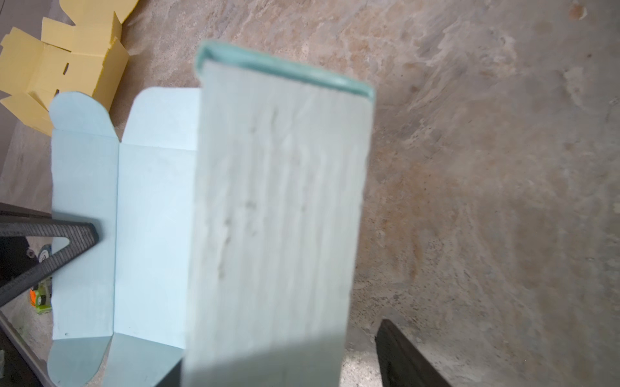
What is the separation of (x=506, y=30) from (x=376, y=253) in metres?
0.154

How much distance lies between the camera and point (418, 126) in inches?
5.87

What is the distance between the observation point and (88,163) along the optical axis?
0.530ft

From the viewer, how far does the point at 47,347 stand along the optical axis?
0.950ft

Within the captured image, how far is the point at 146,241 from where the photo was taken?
16.6cm

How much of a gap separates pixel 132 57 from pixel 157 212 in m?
0.264

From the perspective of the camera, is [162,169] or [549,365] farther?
[162,169]

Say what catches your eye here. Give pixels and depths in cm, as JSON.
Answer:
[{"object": "flat yellow box blank", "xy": [67, 67], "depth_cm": 36.7}]

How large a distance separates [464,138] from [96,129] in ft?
0.845

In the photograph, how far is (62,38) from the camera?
14.19 inches

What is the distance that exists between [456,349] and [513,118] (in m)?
0.132

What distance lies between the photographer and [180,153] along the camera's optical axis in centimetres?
15.9

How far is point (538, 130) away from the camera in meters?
0.125

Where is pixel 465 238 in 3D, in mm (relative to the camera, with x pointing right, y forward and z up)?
(101, 131, -17)

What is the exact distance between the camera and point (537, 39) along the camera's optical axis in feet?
0.428

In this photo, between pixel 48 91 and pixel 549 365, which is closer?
pixel 549 365

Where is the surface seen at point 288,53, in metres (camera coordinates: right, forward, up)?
(-0.010, 0.199, 0.133)

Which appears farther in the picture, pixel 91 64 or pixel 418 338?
pixel 91 64
